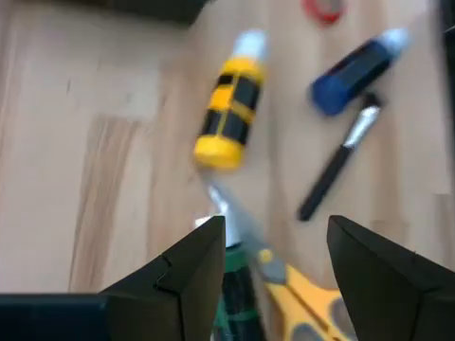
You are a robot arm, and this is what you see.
Lateral offset, tool tip to the dark brush at pixel x=338, y=169? Right: 6.0 cm
fingertips—the yellow bottle at pixel x=227, y=113 distance? Approximately 11.4 cm
tool tip to the blue bottle at pixel x=354, y=68, distance please Approximately 18.4 cm
